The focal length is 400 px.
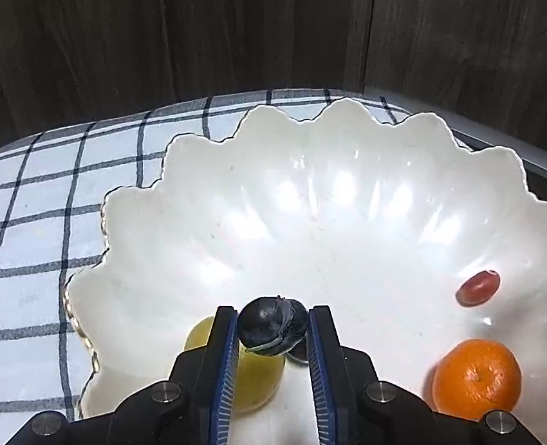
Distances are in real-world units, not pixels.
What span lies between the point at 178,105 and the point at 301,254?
227mm

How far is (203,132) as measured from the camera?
35.5 cm

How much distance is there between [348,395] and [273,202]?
0.203m

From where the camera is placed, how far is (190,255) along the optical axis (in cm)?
23.9

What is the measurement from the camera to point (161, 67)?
69.4 cm

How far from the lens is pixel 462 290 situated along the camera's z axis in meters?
0.222

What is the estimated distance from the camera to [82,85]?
554 mm

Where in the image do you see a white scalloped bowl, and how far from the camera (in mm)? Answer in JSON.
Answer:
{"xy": [342, 192], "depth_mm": 278}

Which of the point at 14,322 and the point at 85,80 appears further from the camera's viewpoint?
the point at 85,80

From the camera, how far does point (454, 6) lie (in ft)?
1.290

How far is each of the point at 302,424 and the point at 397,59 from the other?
466 mm

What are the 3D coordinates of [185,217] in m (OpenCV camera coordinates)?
(-0.054, -0.003, 0.242)

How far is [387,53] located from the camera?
0.485 meters

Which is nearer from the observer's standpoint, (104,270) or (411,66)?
(104,270)

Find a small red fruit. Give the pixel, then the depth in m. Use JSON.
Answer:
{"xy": [478, 288], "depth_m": 0.216}

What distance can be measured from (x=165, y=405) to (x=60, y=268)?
0.219 m

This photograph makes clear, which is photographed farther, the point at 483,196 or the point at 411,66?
the point at 411,66

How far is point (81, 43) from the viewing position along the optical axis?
51.3 cm

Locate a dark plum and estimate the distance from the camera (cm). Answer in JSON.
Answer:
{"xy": [272, 331], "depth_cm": 11.3}

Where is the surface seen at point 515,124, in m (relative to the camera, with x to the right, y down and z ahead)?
(0.322, -0.129, 0.443)

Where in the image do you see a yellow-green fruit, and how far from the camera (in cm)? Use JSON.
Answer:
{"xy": [255, 382], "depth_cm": 16.4}
